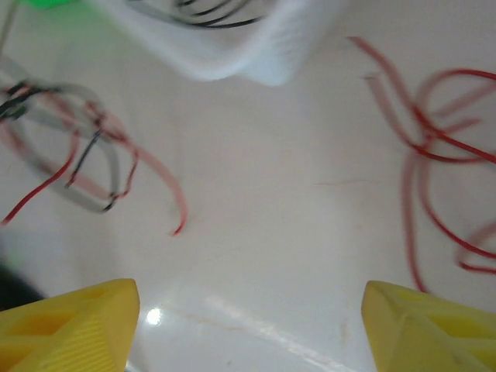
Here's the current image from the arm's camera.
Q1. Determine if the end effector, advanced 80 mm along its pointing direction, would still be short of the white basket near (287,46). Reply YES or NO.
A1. YES

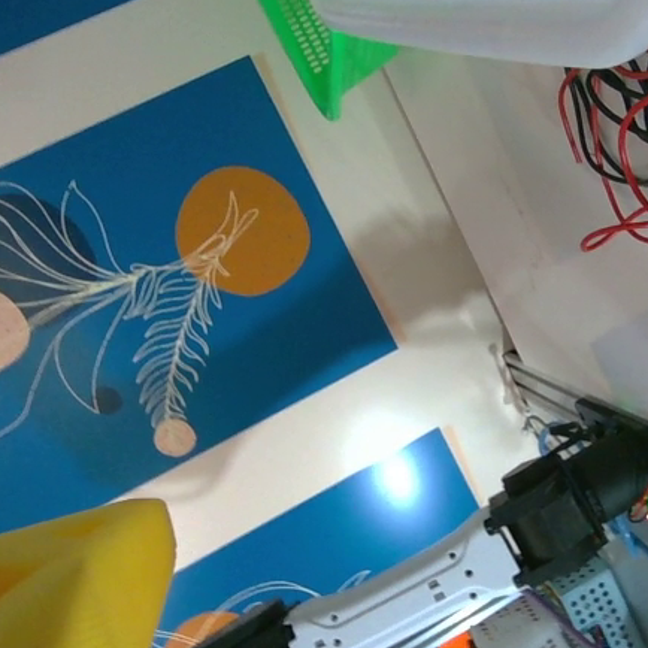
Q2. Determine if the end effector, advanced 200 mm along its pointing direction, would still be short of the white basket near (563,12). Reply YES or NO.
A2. NO

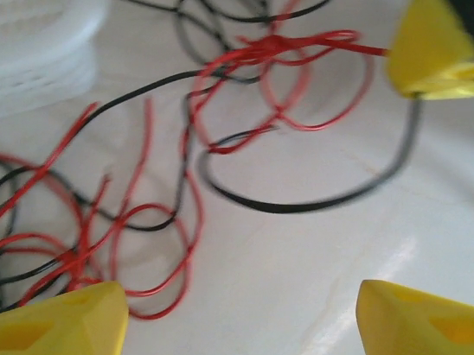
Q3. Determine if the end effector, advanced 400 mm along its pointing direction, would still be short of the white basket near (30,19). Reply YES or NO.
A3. NO

